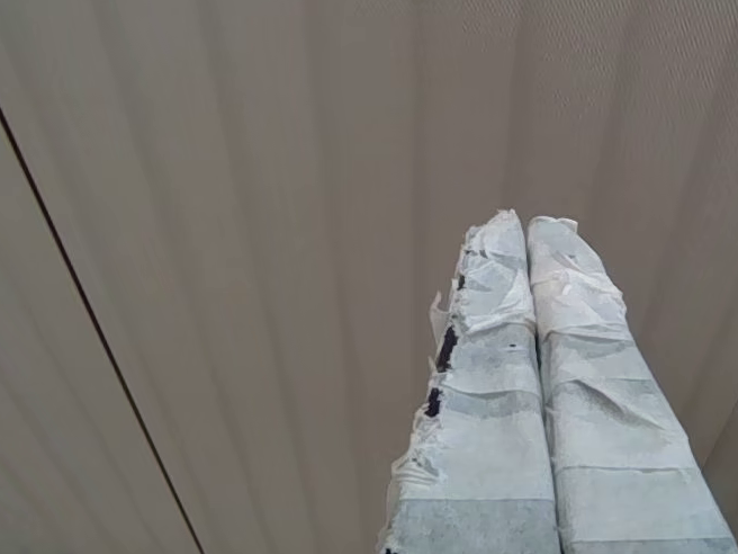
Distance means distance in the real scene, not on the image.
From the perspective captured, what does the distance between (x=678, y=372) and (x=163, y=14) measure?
13.64 inches

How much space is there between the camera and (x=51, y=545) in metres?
0.715

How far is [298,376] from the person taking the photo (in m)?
0.487

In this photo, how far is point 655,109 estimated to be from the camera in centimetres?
31.9

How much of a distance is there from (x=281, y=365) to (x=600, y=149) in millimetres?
247

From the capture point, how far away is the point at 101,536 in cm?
68.9

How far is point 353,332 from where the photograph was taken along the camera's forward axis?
1.476 feet

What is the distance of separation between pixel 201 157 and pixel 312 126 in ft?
0.198

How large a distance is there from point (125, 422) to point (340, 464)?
15.5cm

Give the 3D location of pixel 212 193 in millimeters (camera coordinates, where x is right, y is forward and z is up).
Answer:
(-78, 390, 43)

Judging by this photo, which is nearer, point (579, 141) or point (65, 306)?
point (579, 141)

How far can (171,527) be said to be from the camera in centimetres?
65.7

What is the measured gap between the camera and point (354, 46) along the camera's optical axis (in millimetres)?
321

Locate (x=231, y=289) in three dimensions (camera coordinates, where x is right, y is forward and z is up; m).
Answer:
(-0.077, 0.438, -0.007)

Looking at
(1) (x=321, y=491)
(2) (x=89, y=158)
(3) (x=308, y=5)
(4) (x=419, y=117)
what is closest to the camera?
(3) (x=308, y=5)

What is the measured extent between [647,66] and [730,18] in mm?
38

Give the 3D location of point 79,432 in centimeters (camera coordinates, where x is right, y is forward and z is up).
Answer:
(-20.9, 56.7, -11.4)

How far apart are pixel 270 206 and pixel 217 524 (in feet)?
1.186

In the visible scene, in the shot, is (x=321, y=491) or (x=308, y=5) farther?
(x=321, y=491)

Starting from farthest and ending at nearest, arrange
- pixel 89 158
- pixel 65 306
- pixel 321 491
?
pixel 321 491, pixel 65 306, pixel 89 158

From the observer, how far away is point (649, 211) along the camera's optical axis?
0.359 m

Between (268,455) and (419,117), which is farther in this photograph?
(268,455)

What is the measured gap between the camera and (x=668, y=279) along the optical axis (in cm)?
38.9
